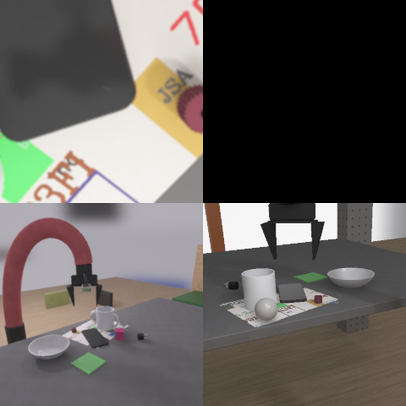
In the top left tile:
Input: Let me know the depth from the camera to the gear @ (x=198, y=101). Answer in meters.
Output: 0.205
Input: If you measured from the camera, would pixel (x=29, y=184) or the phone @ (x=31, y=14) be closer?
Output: phone @ (x=31, y=14)
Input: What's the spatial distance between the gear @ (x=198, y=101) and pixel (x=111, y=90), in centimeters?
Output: 4.4
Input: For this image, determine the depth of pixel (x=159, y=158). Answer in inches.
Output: 9.1
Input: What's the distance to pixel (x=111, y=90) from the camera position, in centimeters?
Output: 21.1
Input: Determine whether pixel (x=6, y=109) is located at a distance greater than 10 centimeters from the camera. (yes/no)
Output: yes
